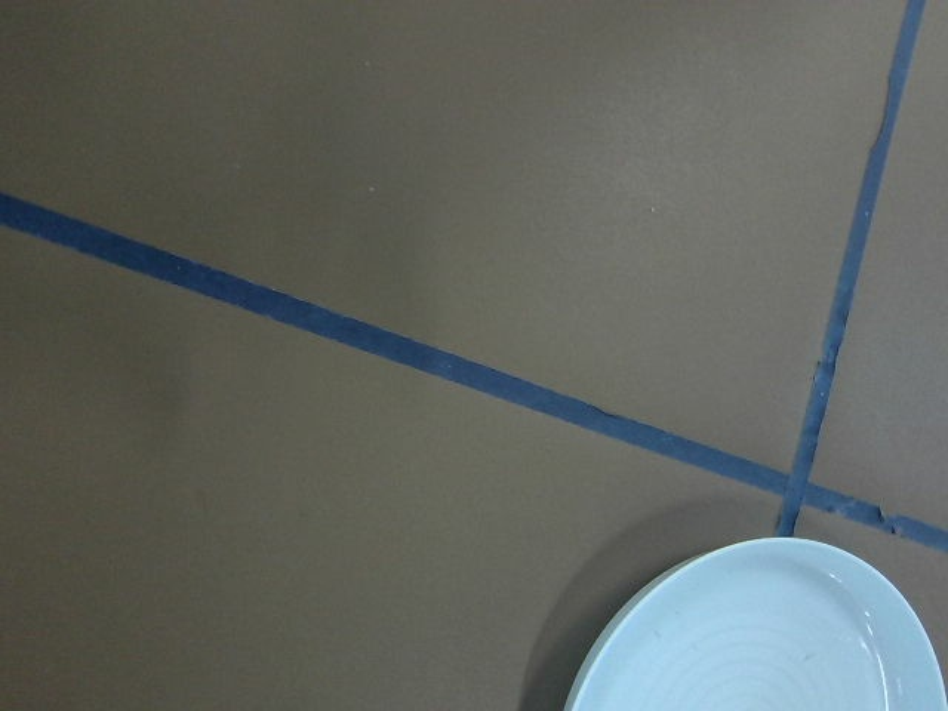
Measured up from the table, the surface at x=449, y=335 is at 0 mm.
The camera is 252 mm above the table.
